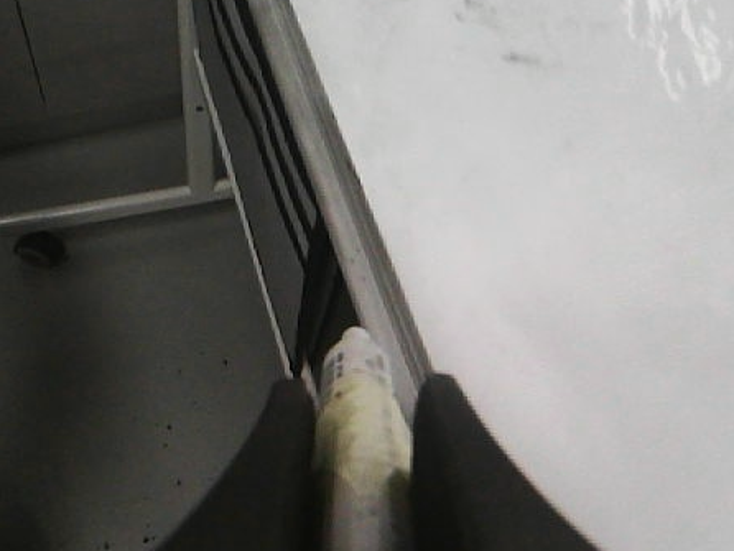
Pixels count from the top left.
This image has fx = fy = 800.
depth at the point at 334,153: 31.9 centimetres
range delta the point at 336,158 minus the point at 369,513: 22.5 centimetres
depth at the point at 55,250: 124.1 centimetres
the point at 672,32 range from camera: 23.6 centimetres
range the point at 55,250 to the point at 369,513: 124.4 centimetres
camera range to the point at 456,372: 26.9 centimetres
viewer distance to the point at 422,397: 10.8 centimetres
